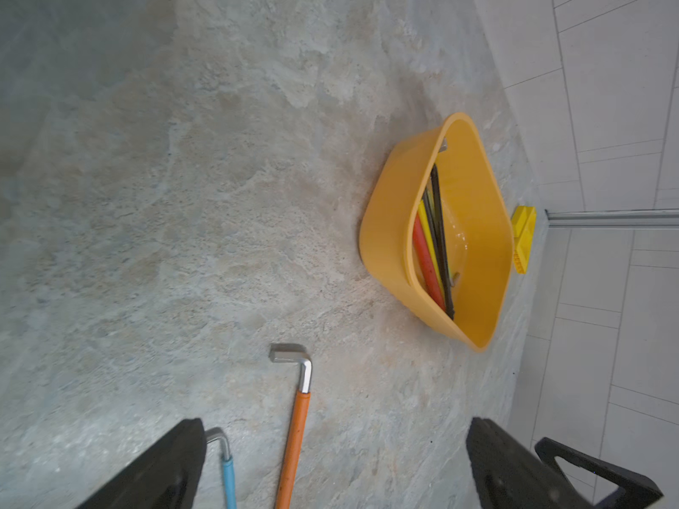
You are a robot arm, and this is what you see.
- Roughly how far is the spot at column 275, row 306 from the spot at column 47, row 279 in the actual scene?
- About 4.8 in
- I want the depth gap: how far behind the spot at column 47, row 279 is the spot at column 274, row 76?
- About 2.8 in
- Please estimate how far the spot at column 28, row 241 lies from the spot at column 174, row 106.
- About 3.6 in
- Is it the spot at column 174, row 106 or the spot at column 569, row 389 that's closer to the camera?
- The spot at column 174, row 106
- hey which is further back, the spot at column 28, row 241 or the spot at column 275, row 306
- The spot at column 275, row 306
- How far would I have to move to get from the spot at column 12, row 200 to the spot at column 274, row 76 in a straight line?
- About 6.1 in
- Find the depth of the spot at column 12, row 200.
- About 4.7 in
